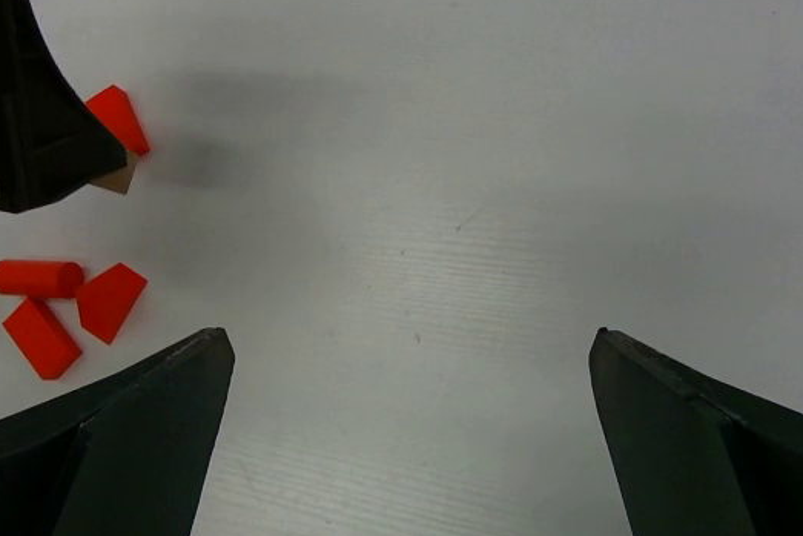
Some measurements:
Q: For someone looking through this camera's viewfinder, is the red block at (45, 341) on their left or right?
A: left
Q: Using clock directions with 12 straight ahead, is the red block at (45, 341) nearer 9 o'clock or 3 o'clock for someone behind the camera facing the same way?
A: 9 o'clock
